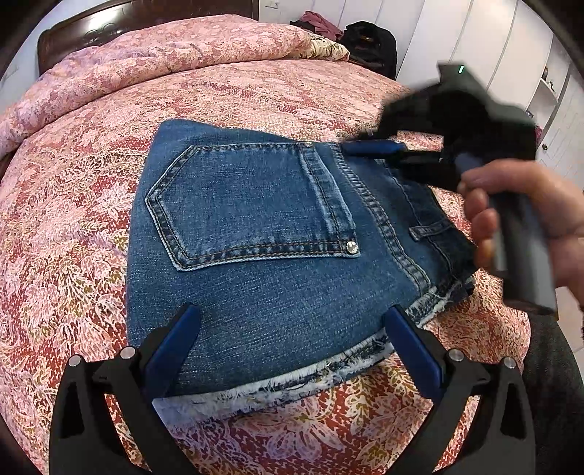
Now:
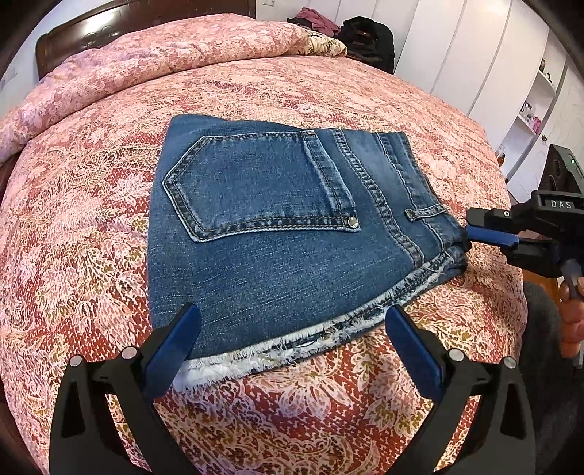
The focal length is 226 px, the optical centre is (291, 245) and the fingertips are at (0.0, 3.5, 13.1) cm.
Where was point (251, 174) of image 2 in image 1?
[241, 191]
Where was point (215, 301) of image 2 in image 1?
[200, 339]
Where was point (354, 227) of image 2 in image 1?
[353, 253]
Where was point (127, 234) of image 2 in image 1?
[108, 250]
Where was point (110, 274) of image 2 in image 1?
[90, 296]
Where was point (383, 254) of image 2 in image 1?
[385, 282]
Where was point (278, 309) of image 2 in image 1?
[266, 349]
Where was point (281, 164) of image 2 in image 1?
[275, 179]
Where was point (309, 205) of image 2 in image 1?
[303, 228]
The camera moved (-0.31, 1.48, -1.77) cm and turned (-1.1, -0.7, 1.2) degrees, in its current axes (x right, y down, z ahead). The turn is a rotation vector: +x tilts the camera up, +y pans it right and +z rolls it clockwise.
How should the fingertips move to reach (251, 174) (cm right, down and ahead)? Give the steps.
In image 1: (241, 191)
Lens distortion: small
Without the rotation = (241, 191) rotated by (1.1, 0.7, -1.2) degrees = (242, 188)
Disparity in y = 188 - 174 = 14 px
Pixels from centre = 188 - 245 = -57 px
Depth = (focal length · move down - pixels from centre · move ahead) / disparity = (226 · 1.48 - (-57) · (-1.77)) / 14 = (334.48 - 100.89) / 14 = 233.59 / 14 = 16.7 cm
Right of the camera ≈ -3.1 cm
Down from the camera ≈ -5.4 cm
Offset = (right, down, depth) - fingertips = (-3.1, -5.4, 16.7) - (0.0, 3.5, 13.1) = (-3.1, -8.9, 3.6) cm
Between the fingers? no
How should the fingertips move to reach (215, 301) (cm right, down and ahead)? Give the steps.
In image 1: (200, 339)
Lens distortion: too large to triangulate
Estimated depth ≈ 11.6 cm
Right of the camera ≈ -4.2 cm
Down from the camera ≈ 3.1 cm
Offset = (right, down, depth) - fingertips = (-4.2, 3.1, 11.6) - (0.0, 3.5, 13.1) = (-4.2, -0.4, -1.5) cm
Between the fingers? maybe
